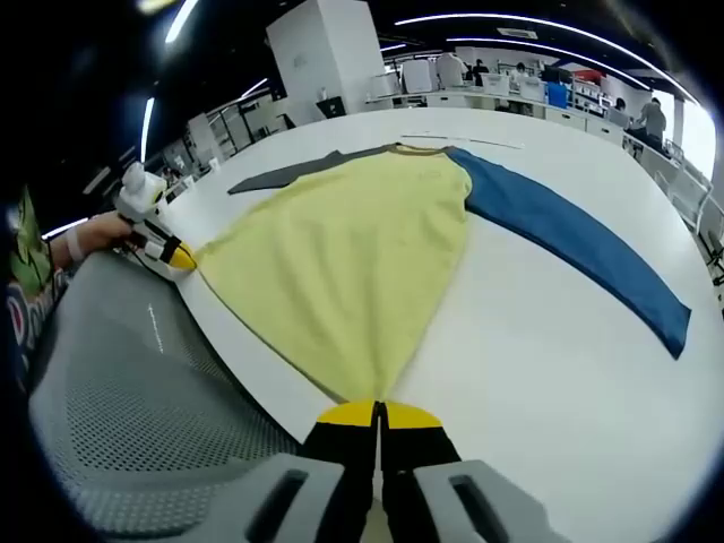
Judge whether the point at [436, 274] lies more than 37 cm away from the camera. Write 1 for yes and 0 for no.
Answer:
0
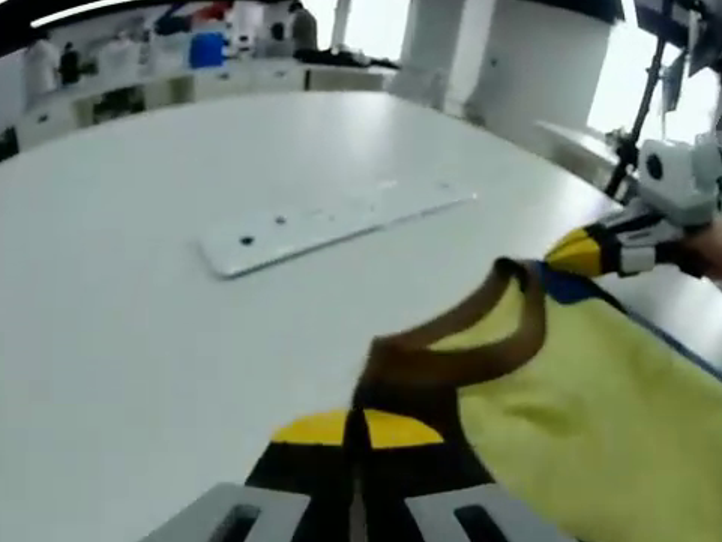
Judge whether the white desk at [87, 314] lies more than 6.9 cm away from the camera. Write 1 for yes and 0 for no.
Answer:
1
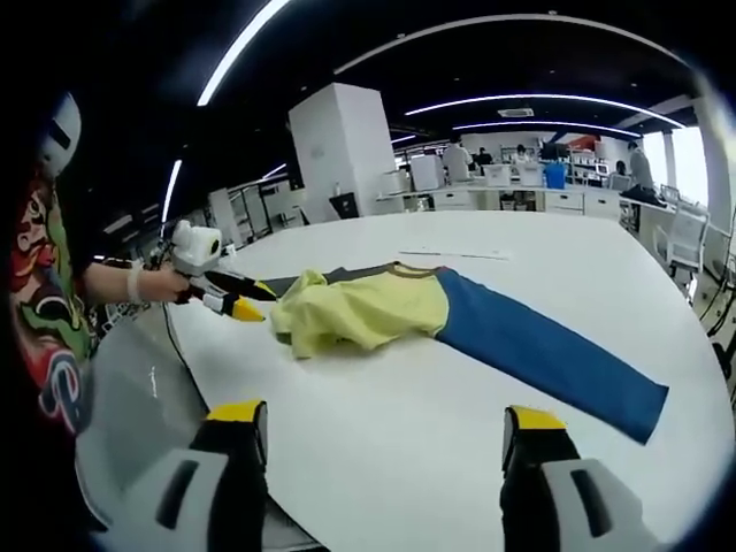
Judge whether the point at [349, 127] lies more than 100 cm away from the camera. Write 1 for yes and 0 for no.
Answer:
1
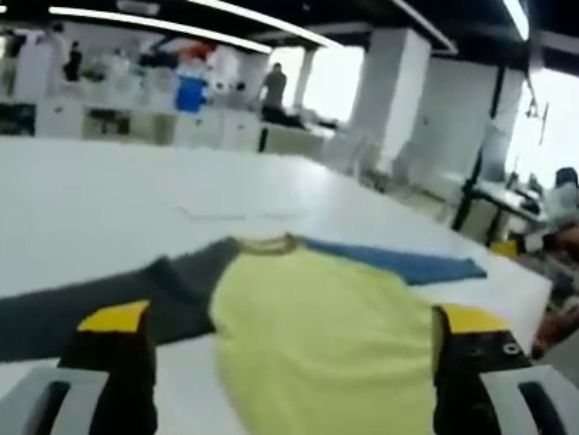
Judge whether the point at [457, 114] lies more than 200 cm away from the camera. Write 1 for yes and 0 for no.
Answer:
1
